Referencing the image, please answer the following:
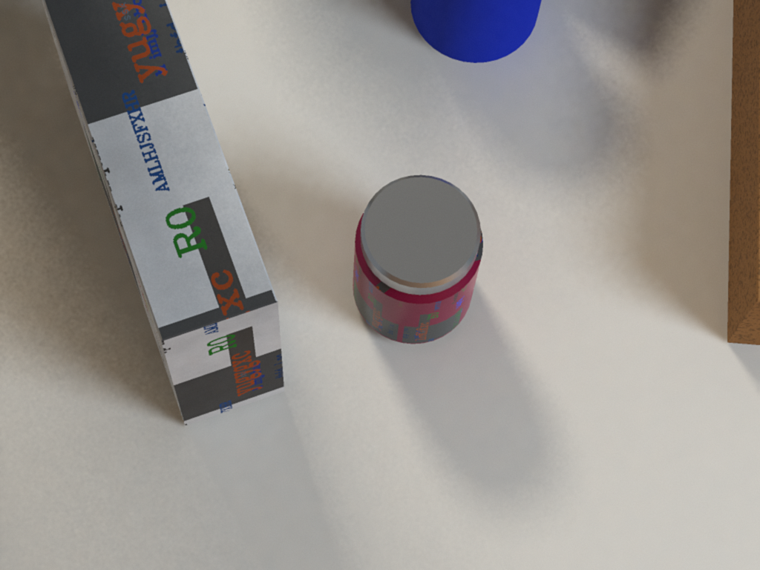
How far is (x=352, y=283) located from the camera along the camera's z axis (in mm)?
1037

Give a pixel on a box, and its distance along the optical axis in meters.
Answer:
[172, 202], 0.888 meters

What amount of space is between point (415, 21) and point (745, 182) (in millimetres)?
214

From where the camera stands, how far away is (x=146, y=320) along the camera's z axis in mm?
1038

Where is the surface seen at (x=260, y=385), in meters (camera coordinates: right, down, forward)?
(-0.063, 0.053, 0.998)

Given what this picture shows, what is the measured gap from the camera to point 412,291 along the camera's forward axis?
953 millimetres

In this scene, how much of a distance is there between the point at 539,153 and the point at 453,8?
101 mm

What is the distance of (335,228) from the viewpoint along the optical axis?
105.8 cm

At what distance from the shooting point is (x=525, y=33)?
3.559ft

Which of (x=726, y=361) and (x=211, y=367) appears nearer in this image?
(x=211, y=367)

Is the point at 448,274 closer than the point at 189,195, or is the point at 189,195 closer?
the point at 189,195

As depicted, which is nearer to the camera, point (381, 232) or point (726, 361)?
point (381, 232)

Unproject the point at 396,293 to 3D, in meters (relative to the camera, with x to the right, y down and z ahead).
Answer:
(0.009, 0.004, 0.963)

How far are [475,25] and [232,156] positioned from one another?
0.155 metres

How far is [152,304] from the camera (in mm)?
872

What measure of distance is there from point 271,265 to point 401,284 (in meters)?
0.126

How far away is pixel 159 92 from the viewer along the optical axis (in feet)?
2.970

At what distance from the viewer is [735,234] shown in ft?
3.423
